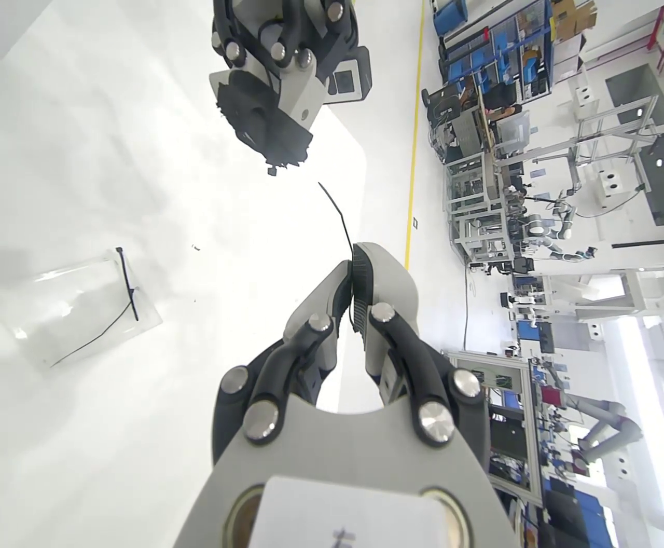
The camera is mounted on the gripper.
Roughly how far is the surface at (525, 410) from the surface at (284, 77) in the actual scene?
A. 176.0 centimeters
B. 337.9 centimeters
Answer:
B. 337.9 centimeters
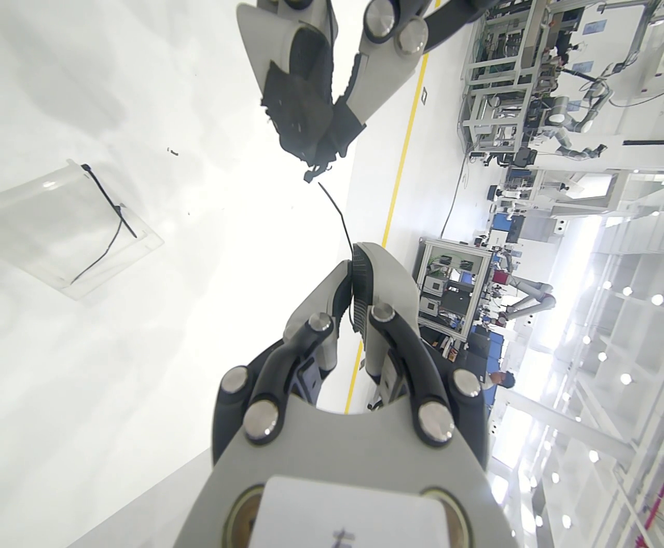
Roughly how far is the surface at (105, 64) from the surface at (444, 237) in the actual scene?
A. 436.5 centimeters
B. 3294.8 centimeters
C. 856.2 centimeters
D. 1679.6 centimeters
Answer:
A. 436.5 centimeters
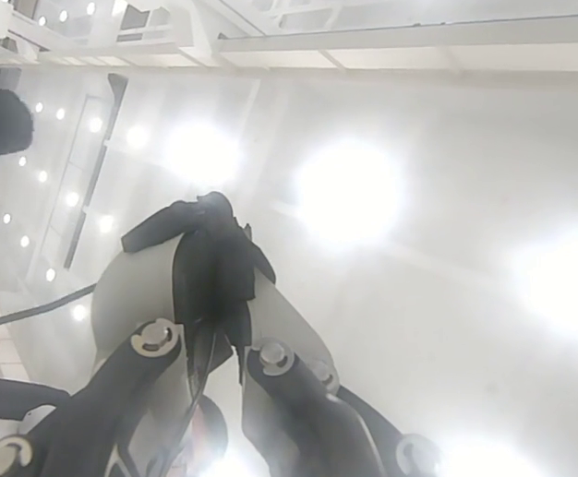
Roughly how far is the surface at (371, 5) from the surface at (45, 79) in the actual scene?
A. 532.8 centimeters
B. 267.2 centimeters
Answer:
A. 532.8 centimeters
